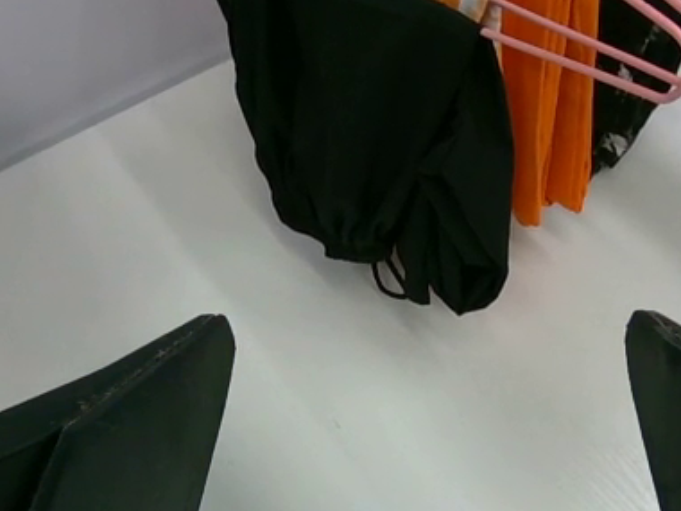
(1) Is the spot at pixel x=267, y=63 less than 200 millimetres away from where the picture was taken? Return a boolean.
Solution: false
(2) How far away does the spot at pixel x=524, y=309 sit from the point where this was shot (millimeters)?
Solution: about 602 millimetres
(3) How far from the camera would you say the spot at pixel x=447, y=389 is (millimeters)?
Solution: about 570 millimetres
(4) So how far away from us is the spot at pixel x=416, y=477 in this picture (millimeters)?
Solution: about 535 millimetres
